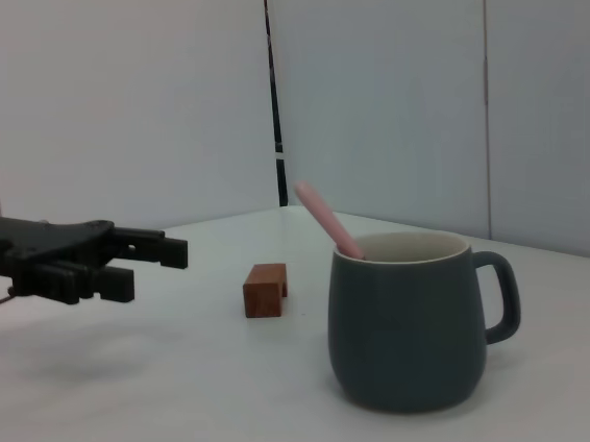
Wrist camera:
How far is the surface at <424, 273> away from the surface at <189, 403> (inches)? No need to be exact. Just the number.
6
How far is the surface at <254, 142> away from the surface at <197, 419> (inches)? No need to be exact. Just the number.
26
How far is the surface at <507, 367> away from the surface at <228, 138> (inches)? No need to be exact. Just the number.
25
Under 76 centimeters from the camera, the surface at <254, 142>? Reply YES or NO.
NO
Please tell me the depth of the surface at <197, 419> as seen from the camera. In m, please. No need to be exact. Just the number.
0.36
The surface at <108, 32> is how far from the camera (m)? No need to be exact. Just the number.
0.85
